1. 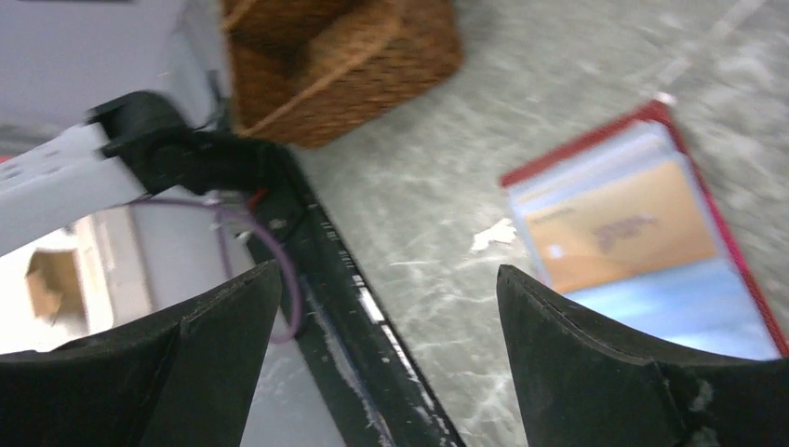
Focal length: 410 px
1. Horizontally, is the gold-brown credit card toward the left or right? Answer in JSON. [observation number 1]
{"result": "right"}
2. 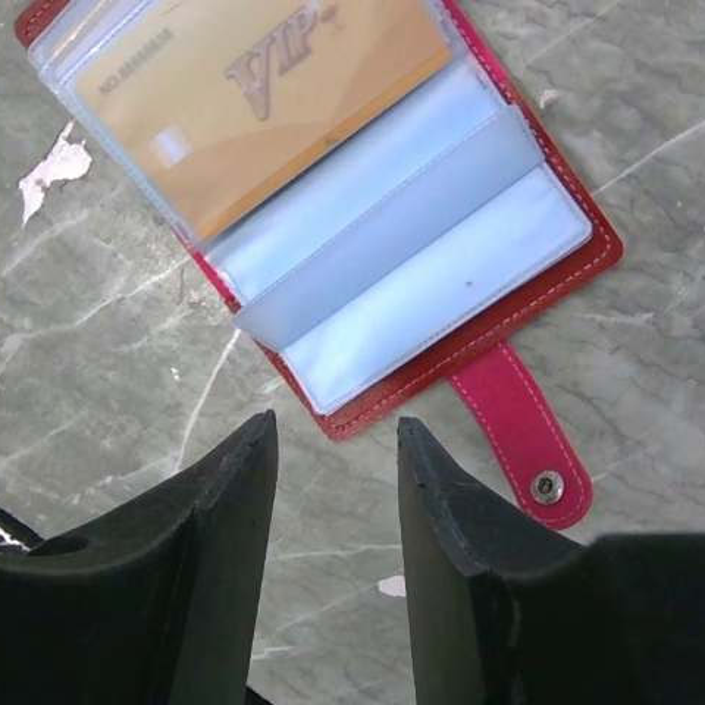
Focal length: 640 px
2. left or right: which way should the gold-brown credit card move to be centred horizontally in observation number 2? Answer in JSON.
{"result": "right"}
